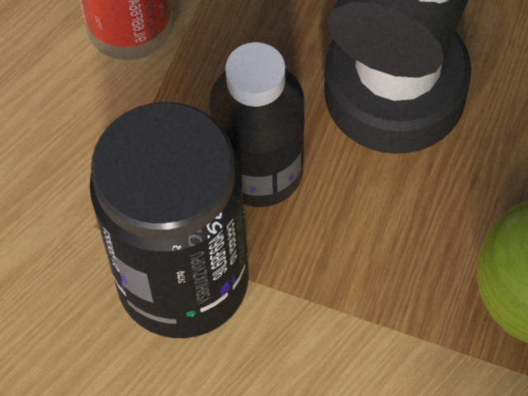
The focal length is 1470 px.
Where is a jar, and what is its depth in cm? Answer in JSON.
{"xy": [172, 218], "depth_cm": 67.5}
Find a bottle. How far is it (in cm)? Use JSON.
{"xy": [261, 122], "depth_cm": 75.8}
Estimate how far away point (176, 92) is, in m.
0.868
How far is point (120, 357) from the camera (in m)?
0.796
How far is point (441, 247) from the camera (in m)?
0.821
